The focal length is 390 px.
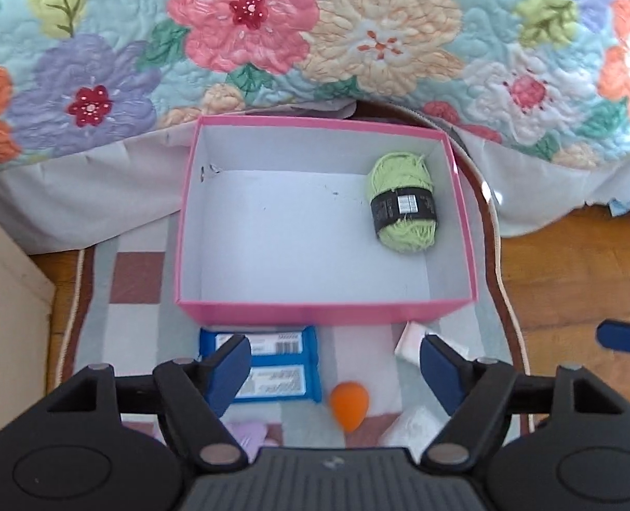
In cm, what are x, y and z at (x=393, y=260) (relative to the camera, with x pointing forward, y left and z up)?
(46.5, -9.5, -0.6)

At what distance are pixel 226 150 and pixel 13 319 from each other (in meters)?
0.309

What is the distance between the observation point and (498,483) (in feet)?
0.163

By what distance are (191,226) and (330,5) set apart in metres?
0.249

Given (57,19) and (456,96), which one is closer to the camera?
(57,19)

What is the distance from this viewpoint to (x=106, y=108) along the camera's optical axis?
332mm

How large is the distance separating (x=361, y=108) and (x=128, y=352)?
1.319ft

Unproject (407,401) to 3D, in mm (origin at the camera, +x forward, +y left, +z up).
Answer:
(399, -101, -161)

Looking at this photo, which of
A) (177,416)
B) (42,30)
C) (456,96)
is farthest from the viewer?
(456,96)

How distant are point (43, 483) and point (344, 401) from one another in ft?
1.119

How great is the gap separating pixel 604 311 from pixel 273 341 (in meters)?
0.518

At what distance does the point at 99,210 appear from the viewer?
0.409 m

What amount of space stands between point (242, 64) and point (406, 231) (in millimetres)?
253

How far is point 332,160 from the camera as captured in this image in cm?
46.9

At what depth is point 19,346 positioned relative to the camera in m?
0.309

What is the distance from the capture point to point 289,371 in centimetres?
38.1

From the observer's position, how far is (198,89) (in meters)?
0.383

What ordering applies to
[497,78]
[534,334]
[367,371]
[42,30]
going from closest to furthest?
[42,30] → [497,78] → [367,371] → [534,334]

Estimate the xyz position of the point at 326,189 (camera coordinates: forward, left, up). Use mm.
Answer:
(490, -14, 84)

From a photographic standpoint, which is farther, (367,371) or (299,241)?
(299,241)

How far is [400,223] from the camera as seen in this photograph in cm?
41.4

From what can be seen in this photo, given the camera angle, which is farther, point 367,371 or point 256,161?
point 256,161

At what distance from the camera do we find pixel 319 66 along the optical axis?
35.3cm
